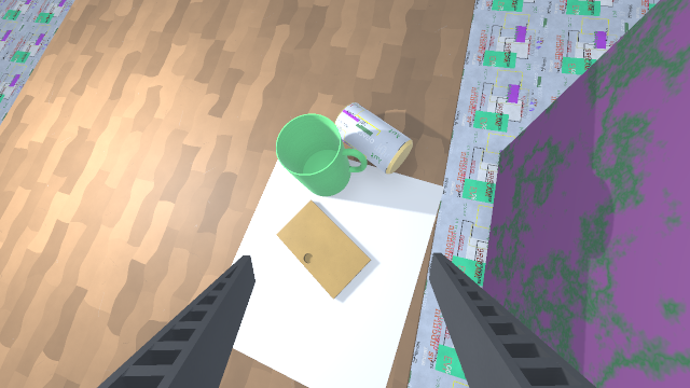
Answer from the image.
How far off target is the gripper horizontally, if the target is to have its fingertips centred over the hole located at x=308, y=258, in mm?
105 mm.
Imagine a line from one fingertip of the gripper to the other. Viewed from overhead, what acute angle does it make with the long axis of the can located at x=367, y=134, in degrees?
42°.
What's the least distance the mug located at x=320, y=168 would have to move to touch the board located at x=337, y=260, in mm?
12 mm.
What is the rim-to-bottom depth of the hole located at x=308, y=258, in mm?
7 mm.
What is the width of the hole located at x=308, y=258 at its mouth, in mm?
16 mm.
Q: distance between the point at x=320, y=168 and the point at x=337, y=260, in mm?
161 mm.
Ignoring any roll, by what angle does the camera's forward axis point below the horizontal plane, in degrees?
73°.
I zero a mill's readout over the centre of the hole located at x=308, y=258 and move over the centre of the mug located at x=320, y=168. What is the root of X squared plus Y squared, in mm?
150 mm.
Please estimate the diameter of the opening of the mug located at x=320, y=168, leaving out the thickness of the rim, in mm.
88 mm.
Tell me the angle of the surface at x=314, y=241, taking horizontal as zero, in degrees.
0°.
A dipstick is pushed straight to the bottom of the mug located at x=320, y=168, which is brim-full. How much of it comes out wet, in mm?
113 mm.
